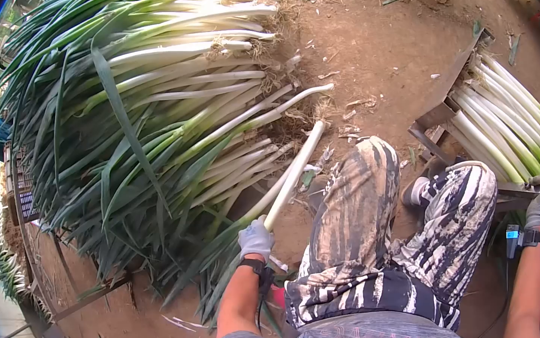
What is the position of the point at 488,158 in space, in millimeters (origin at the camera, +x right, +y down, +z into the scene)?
(482, -29, 346)

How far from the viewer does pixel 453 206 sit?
0.285m

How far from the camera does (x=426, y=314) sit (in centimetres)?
25.6

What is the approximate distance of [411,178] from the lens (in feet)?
2.101

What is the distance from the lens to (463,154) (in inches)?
23.07

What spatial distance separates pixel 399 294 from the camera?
283 millimetres

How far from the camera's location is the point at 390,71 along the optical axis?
2.168 feet

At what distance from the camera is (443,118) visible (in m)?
0.394

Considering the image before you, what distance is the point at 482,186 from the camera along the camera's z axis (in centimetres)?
24.3

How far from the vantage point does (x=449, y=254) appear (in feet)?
0.916
